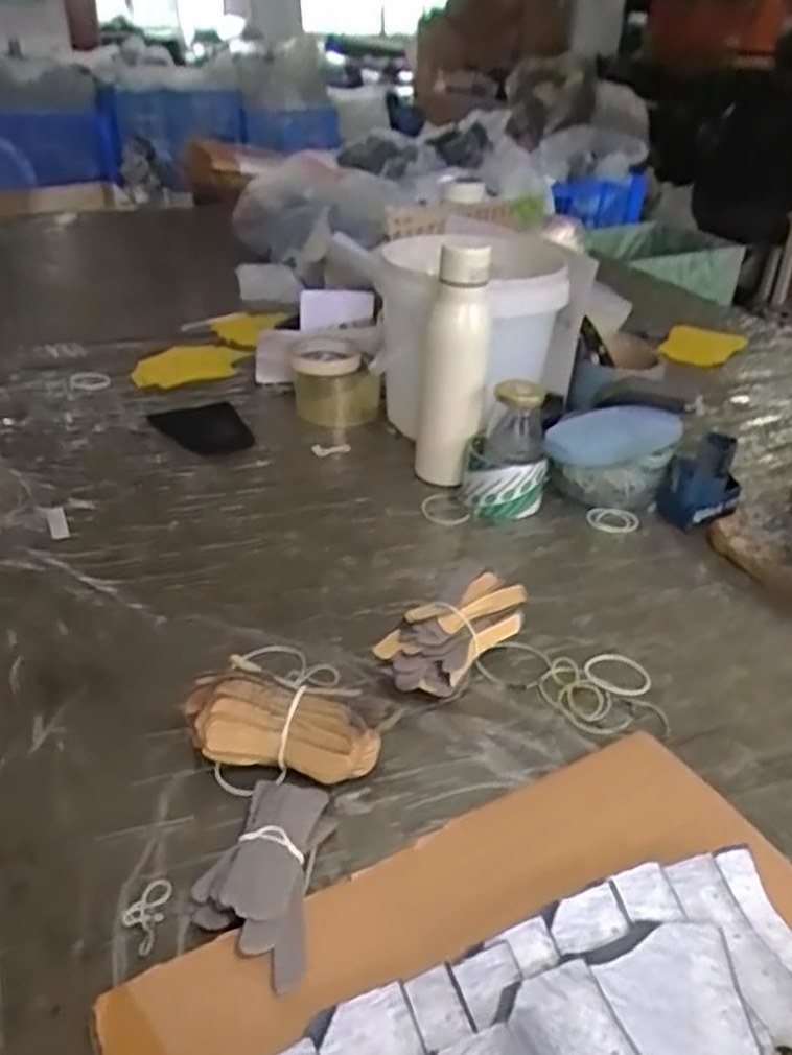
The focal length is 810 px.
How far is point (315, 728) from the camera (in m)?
0.494
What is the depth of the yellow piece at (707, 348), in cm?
126.9
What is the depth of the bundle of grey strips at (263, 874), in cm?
44.5
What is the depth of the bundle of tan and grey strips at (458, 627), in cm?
61.0
